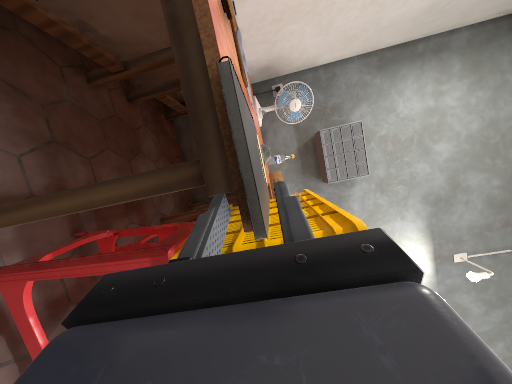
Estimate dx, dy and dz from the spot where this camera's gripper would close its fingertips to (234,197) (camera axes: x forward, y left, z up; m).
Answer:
(1.308, 0.171, -0.040)

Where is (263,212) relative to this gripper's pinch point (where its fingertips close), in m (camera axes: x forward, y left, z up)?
(0.005, -0.011, -0.014)

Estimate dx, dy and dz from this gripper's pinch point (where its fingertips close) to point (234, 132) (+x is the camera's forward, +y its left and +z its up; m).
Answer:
(-0.009, 0.014, 0.053)

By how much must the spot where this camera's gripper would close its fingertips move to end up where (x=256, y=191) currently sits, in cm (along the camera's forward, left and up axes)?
(-0.5, -0.4, 0.5)

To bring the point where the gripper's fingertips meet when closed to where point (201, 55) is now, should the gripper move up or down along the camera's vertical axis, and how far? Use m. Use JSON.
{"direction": "up", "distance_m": 0.193}

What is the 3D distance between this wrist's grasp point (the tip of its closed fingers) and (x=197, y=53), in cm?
22.9

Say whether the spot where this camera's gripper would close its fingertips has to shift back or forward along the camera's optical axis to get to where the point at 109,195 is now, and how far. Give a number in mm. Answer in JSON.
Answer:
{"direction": "forward", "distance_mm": 162}

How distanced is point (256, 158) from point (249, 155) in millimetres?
66

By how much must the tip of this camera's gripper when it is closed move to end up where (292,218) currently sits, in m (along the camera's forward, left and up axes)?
(-0.057, -0.024, -0.010)

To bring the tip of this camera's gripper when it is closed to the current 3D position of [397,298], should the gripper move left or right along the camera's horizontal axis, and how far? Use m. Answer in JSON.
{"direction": "right", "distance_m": 0.037}

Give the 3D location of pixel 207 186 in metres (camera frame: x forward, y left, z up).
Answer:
(0.271, 0.073, 0.008)

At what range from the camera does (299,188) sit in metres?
1.529

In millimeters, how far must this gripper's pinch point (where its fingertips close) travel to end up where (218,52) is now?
145

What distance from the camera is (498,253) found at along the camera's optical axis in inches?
57.50

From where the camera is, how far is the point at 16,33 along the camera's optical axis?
0.603 metres

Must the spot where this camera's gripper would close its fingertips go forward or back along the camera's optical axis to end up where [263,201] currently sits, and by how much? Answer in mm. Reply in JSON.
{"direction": "forward", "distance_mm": 30}

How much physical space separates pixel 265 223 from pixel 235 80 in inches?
4.87

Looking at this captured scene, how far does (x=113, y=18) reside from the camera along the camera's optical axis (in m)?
0.701

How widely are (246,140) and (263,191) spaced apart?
0.277 feet

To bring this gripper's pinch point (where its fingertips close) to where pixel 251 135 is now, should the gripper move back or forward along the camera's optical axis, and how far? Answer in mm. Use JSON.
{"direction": "forward", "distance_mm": 48}
